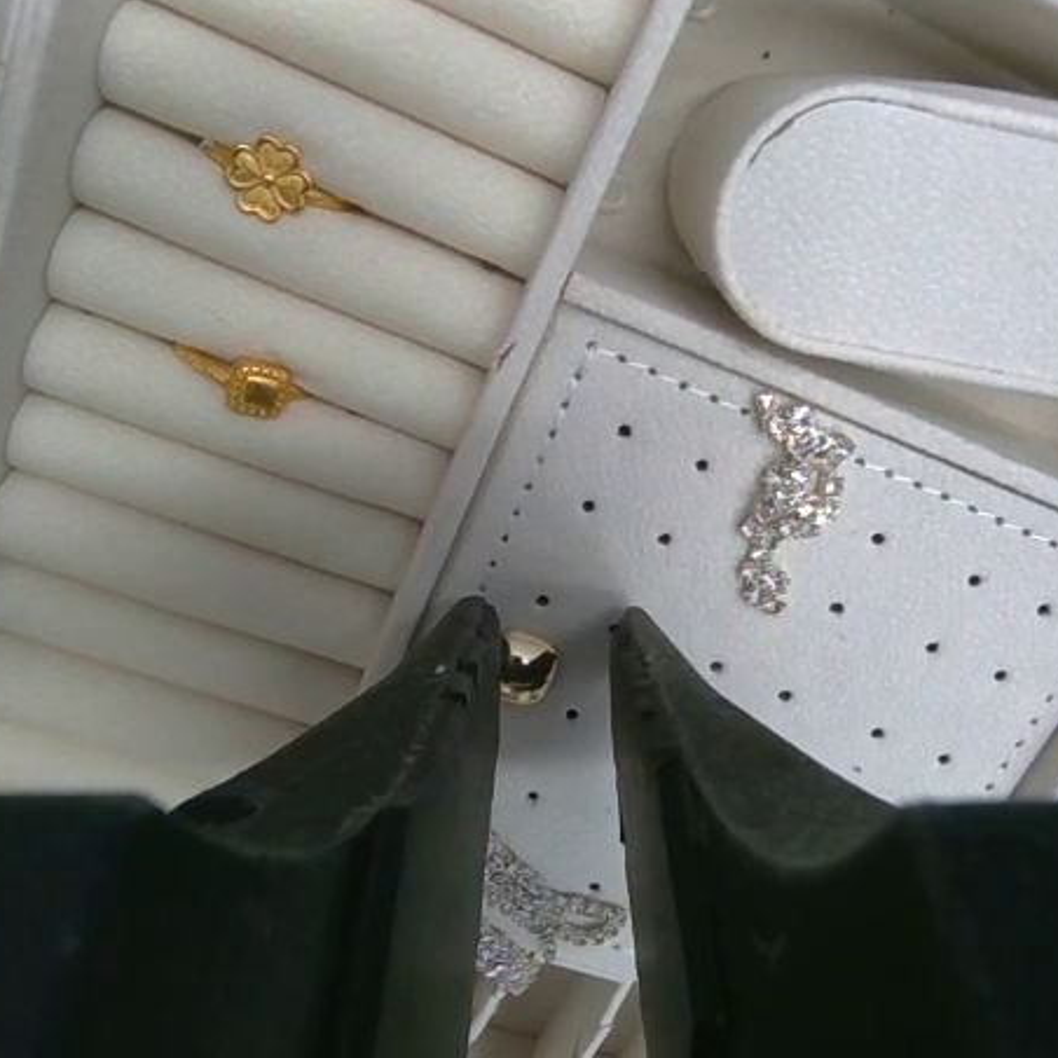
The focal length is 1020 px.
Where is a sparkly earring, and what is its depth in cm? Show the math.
Position in the image: (787, 497)
Edge pixels: (750, 501), (838, 511)
Apparent size = √((838 - 750)² + (511 - 501)²) = 89 px
Physical size ≈ 1.2 cm
Distance from the camera = focal length · physical size / apparent size = 1020 · 1.2 / 89 = 13.8 cm
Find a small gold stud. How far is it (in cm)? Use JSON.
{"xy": [530, 668], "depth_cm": 14.9}
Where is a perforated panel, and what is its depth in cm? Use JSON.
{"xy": [972, 614], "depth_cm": 14.9}
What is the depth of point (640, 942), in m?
0.102
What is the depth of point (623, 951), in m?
0.171
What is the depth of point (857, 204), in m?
0.117
